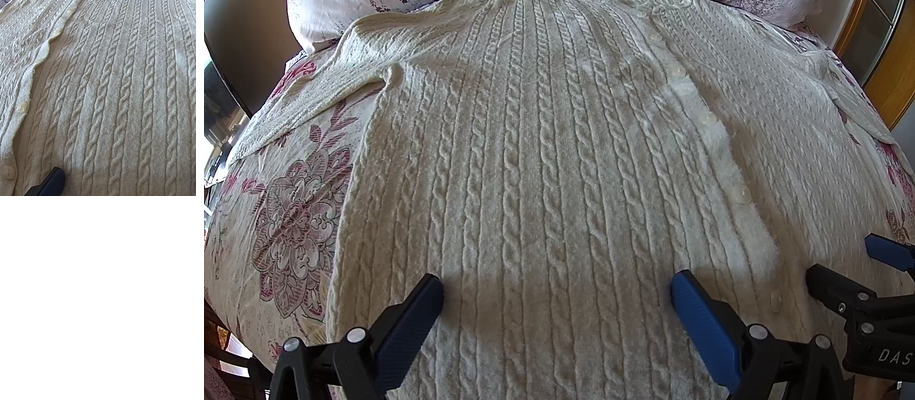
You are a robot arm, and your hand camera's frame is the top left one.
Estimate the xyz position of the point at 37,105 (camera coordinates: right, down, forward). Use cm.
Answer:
(-4.3, 0.4, 10.9)

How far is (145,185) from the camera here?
0.074 m

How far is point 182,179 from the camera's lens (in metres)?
0.070

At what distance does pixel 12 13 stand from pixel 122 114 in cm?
33.4

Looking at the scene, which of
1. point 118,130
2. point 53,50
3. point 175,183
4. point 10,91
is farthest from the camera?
point 53,50

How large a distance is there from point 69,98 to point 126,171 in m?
0.058

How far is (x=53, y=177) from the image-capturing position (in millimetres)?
77

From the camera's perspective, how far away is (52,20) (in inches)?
7.45

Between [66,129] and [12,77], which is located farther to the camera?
[12,77]

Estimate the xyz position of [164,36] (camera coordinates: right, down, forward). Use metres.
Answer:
(0.056, -0.057, 0.127)

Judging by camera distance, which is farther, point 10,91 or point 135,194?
point 10,91

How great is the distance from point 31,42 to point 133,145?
14.9cm

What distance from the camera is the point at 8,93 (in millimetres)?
119

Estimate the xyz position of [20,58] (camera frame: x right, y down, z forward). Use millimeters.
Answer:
(-78, -41, 144)

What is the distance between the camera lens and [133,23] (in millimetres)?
147

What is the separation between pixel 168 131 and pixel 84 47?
0.316 ft

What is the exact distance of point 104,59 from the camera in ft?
0.399

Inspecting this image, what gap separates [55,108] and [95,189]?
0.184 feet

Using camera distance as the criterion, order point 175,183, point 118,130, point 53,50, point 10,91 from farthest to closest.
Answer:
point 53,50 → point 10,91 → point 118,130 → point 175,183

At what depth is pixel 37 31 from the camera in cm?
17.8

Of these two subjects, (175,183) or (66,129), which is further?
(66,129)

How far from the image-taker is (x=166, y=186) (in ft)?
0.232
